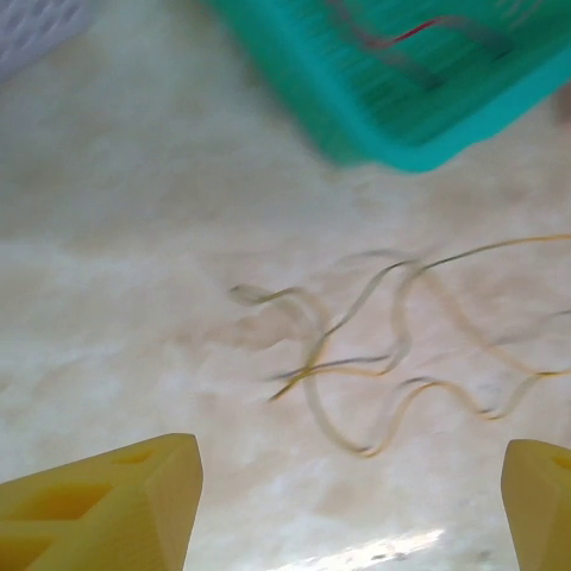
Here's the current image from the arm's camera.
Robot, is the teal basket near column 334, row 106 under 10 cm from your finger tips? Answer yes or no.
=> no
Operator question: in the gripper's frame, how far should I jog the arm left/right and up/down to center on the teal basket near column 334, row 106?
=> left by 0.8 cm, up by 5.4 cm
